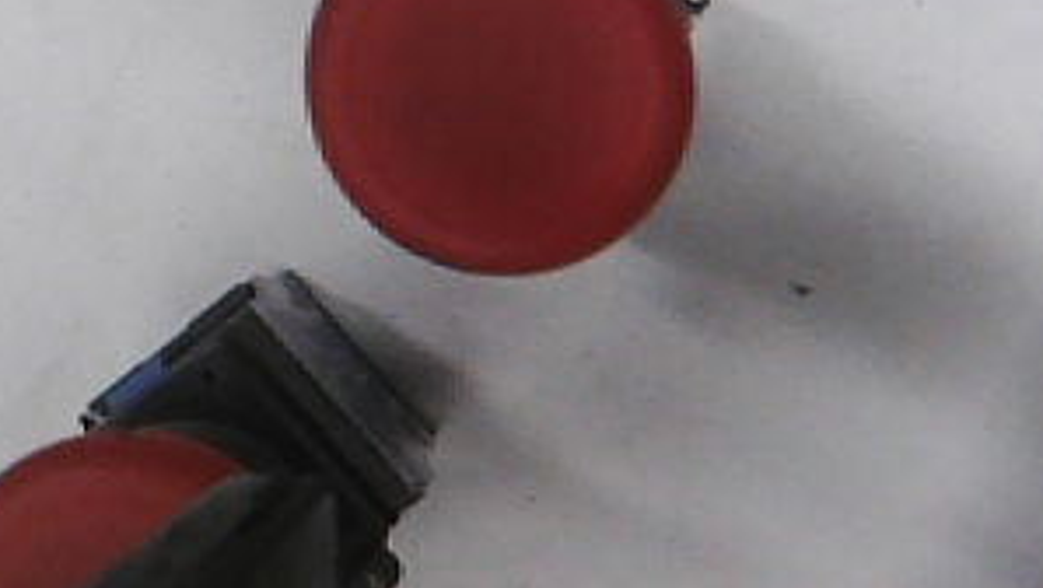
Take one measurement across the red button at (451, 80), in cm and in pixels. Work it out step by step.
Actual size ≈ 3.8 cm
Endpoints: (309, 80), (694, 80)
Size in pixels = 694 − 309 = 385 px
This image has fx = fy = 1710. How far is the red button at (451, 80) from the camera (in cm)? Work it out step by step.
Depth = focal length × actual size / size in pixels = 1710 × 3.8 / 385 = 16.9 cm
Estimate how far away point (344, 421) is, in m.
0.22
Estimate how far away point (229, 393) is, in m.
0.21
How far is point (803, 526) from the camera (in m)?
0.25
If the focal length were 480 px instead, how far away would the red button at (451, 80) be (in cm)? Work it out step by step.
Depth = focal length × actual size / size in pixels = 480 × 3.8 / 385 = 4.7 cm
